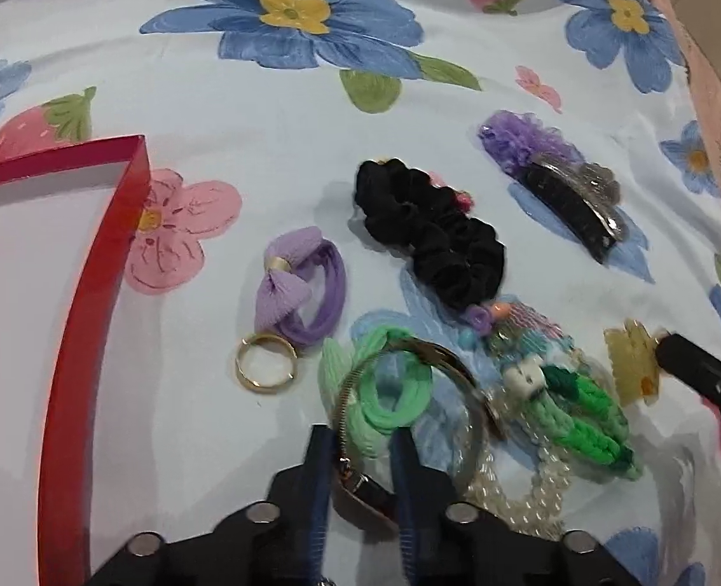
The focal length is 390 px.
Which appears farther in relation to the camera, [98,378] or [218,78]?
[218,78]

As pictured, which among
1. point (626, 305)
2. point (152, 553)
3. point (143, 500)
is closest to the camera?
point (152, 553)

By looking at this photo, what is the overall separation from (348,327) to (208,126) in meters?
0.151

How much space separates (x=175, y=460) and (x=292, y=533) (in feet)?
0.210

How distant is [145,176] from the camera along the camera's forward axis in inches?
6.67

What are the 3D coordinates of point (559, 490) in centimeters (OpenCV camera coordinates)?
(8.5, 8.0, 13.5)

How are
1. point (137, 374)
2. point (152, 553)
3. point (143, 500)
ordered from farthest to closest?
1. point (137, 374)
2. point (143, 500)
3. point (152, 553)

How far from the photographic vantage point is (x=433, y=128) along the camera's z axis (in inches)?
10.87

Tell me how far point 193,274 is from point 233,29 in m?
0.267

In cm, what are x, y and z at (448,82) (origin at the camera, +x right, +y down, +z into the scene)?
(8.5, -21.0, 34.2)

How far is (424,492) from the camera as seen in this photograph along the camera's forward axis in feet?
0.274

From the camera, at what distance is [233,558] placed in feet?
0.197

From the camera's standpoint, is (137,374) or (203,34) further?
(203,34)

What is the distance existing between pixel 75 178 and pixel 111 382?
12.3 centimetres

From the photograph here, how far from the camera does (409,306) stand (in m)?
0.174

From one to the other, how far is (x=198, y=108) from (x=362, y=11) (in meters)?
0.264

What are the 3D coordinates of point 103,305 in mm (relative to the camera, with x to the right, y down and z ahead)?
(-98, 2, 127)

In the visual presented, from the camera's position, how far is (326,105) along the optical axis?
0.245m

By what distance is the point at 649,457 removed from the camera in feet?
0.516

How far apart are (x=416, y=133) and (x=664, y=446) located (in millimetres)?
259

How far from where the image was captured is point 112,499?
0.097 metres

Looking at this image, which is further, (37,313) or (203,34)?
(203,34)

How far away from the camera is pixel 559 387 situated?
149mm
